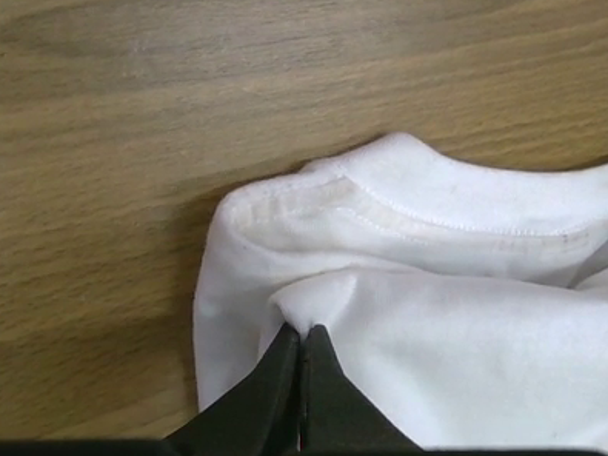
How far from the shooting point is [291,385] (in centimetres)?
10.7

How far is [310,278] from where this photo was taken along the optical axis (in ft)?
0.54

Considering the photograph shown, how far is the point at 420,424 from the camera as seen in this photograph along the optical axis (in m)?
0.17

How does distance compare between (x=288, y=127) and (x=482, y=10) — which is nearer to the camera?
(x=288, y=127)

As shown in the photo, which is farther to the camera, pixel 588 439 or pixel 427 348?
pixel 588 439

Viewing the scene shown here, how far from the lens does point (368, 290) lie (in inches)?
6.46

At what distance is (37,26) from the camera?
0.443ft

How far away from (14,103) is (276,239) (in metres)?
0.07

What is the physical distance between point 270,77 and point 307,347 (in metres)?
0.07

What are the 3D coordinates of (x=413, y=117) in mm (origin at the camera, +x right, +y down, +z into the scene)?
(33, -33, 182)

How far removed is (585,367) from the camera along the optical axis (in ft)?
0.60

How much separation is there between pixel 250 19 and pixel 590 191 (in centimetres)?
13.5

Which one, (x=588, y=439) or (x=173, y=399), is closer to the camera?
(x=173, y=399)

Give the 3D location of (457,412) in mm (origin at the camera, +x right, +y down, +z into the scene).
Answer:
(47, 56, 178)

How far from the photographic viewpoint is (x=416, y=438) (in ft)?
0.58

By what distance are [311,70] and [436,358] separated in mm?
87

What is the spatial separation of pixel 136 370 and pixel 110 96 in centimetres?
6.9

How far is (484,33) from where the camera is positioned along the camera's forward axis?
188 millimetres

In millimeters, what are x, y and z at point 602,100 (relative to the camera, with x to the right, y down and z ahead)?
(108, -46, 216)

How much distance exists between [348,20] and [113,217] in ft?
0.27

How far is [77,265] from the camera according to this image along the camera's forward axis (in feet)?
0.48

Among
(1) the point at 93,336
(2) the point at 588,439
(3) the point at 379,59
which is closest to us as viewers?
(1) the point at 93,336

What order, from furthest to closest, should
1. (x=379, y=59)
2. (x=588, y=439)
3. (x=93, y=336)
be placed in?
1. (x=588, y=439)
2. (x=379, y=59)
3. (x=93, y=336)
